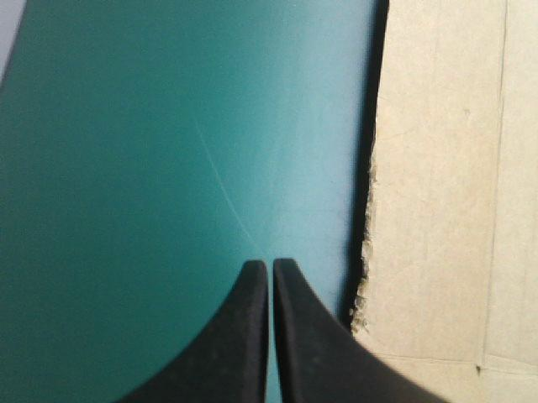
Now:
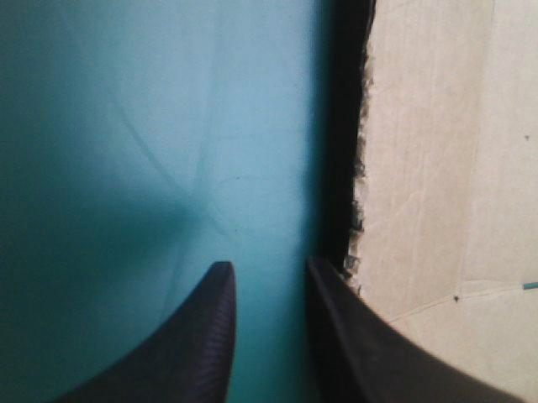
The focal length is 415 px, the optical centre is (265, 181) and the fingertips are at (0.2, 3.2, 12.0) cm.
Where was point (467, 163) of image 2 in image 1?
[478, 248]
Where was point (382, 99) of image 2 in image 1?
[384, 191]
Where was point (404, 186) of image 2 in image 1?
[407, 254]
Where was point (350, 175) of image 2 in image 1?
[361, 240]
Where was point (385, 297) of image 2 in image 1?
[390, 336]
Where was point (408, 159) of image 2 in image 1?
[410, 235]
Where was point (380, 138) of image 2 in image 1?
[382, 217]
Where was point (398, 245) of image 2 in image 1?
[402, 298]
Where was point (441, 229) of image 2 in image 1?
[451, 297]
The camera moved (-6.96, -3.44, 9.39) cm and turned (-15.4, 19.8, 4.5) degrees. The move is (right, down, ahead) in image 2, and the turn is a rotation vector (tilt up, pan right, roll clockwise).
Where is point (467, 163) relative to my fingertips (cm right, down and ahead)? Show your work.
In image 1: (478, 248)
Lens distortion: small
With the camera's turn undone = (478, 248) rotated by (15.4, -19.8, -4.5) degrees = (318, 124)
Shift in x = 318 - 467 = -149 px
Pixels from centre = 318 - 265 = 53 px
Depth = (focal length × move right - pixels from centre × move ahead) / shift = (415 × (-6.96) - 53 × 9.39) / (-149) = (-2888.4 - 497.67) / (-149) = -3386.07 / (-149) = 22.7 cm
Right of the camera = (x - centre x) × depth / focal length = (467 - 265) × 22.7 / 415 = 11.0 cm
Down from the camera = (y - centre y) × depth / focal length = (163 - 181) × 22.7 / 415 = -1.0 cm
From the fingertips = (right, down, depth) - fingertips = (11.0, -1.0, 22.7) - (0.2, 3.2, 12.0) = (10.8, -4.2, 10.7) cm
If I closed now, would that point be between the fingertips? no
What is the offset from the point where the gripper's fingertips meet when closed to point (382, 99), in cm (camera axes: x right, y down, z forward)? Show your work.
In image 1: (384, 191)
Lens distortion: small
With the camera's turn undone = (384, 191) rotated by (15.4, -19.8, -4.5) degrees = (234, 74)
Shift in x = 234 - 382 = -148 px
Pixels from centre = 234 - 265 = -31 px
Depth = (focal length × move right - pixels from centre × move ahead) / shift = (415 × (-6.96) - (-31) × 9.39) / (-148) = (-2888.4 - (-291.09)) / (-148) = -2597.31 / (-148) = 17.5 cm
Right of the camera = (x - centre x) × depth / focal length = (382 - 265) × 17.5 / 415 = 4.9 cm
Down from the camera = (y - centre y) × depth / focal length = (99 - 181) × 17.5 / 415 = -3.5 cm
From the fingertips = (right, down, depth) - fingertips = (4.9, -3.5, 17.5) - (0.2, 3.2, 12.0) = (4.7, -6.7, 5.5) cm
If I closed now, would that point be between the fingertips? no
